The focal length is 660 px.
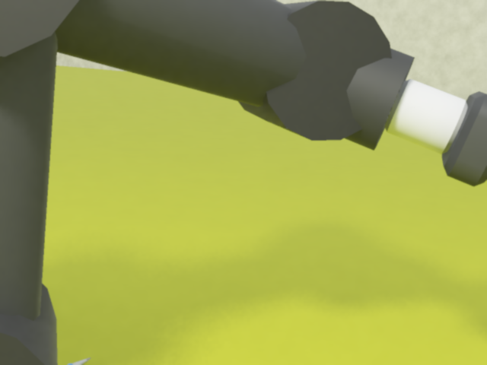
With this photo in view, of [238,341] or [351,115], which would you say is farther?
[238,341]

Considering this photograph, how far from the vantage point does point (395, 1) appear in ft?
11.176

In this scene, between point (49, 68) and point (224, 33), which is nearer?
point (49, 68)

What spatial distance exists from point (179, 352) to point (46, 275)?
242mm

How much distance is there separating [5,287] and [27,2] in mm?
133

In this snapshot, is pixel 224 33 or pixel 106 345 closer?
pixel 224 33

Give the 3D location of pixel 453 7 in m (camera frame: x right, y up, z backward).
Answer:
(1.025, 0.855, -3.237)

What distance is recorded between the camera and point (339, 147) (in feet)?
5.638

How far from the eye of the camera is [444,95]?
448 millimetres

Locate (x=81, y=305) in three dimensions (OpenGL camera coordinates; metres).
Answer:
(-0.165, -0.125, -0.677)

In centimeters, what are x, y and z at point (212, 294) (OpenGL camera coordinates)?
(-3.3, -12.1, -71.8)

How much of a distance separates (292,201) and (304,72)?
71.7 cm

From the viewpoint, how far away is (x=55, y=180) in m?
1.227

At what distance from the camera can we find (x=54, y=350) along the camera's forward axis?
0.352 meters

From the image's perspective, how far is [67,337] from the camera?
0.606 meters

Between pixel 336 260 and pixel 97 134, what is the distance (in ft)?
3.568

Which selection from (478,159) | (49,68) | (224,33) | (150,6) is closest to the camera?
(49,68)

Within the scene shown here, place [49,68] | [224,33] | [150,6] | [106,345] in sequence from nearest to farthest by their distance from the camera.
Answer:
[49,68], [150,6], [224,33], [106,345]

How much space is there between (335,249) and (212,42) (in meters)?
0.560

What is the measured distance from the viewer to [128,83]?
357.9 cm

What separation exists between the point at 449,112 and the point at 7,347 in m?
0.305

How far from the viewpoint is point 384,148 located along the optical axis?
173.4cm

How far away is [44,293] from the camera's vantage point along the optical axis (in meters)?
0.388
